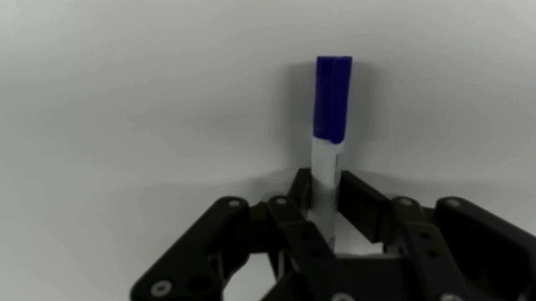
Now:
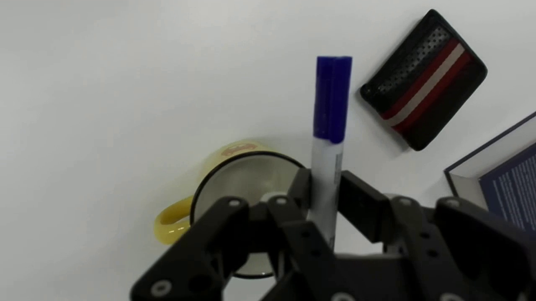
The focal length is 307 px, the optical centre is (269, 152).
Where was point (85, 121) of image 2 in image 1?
[92, 247]
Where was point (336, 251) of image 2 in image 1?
on the gripper
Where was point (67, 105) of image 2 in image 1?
[76, 223]
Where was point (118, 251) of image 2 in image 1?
out of view
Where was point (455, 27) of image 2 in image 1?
out of view
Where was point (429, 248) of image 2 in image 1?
on the gripper
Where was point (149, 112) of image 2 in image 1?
hidden
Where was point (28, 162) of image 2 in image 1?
[10, 268]
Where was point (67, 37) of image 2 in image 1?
[103, 146]
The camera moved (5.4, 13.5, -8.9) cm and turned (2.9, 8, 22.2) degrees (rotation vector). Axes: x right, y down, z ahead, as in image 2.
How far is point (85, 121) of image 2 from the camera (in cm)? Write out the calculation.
In image 1: (92, 247)
Lens distortion: small
Without the rotation = (92, 247) rotated by (-2.9, -8, -22.2) degrees = (86, 349)
Shift in y = 349 - 121 = 228 px
Pixels from centre = 349 - 152 = 197 px
Depth = (focal length * move down - pixels from centre * move ahead) / shift = (307 * 13.5 - 197 * (-8.9)) / 228 = (4144.5 - (-1753.3)) / 228 = 5897.8 / 228 = 25.9 cm
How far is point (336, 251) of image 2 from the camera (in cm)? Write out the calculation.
In image 1: it moves with the camera, so can't triangulate
Depth ~ 9.0 cm
